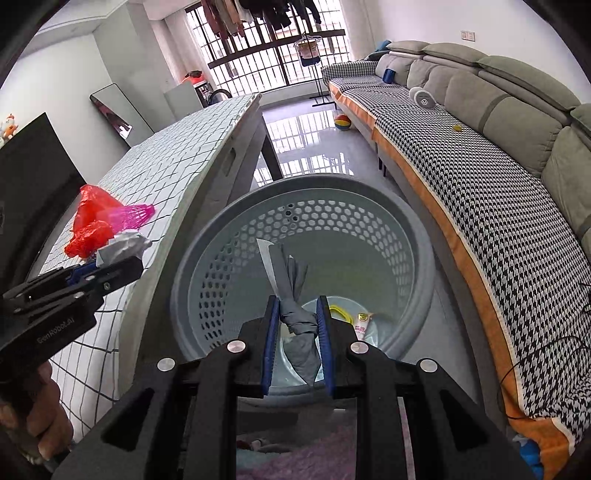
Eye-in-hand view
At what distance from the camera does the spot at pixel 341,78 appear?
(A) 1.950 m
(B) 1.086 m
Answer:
A
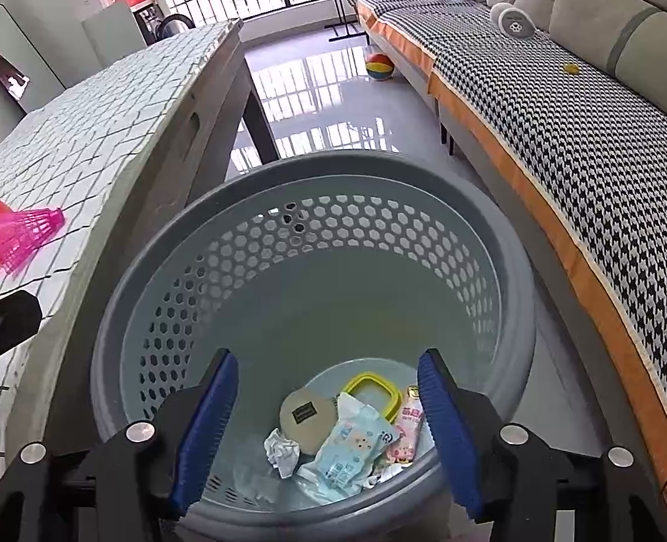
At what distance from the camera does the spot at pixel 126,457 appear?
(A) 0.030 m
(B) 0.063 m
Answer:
B
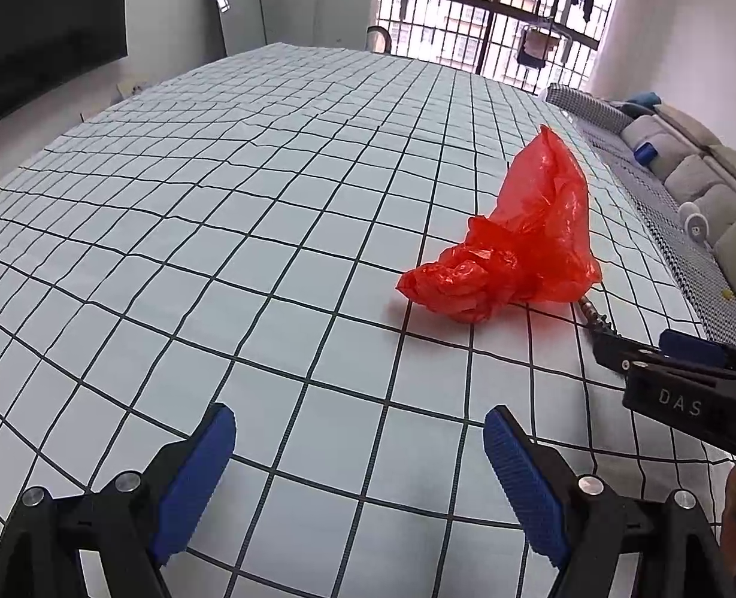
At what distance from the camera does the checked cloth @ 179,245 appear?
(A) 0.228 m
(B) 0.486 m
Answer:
A
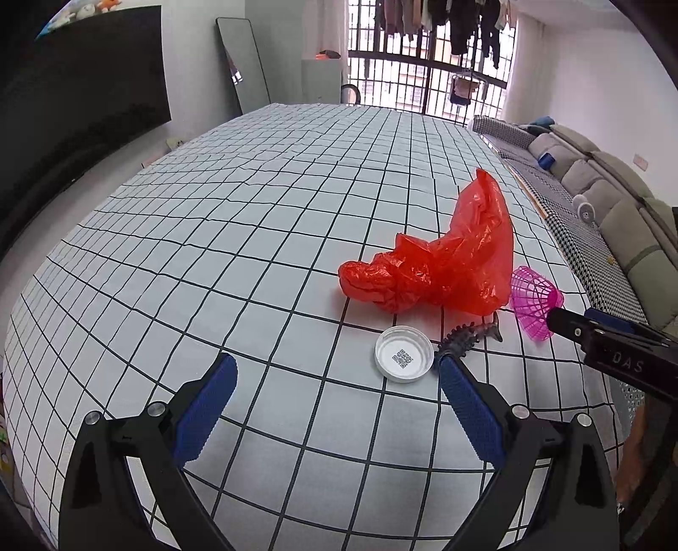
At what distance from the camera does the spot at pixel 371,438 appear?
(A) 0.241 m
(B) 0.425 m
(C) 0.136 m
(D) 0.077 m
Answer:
C
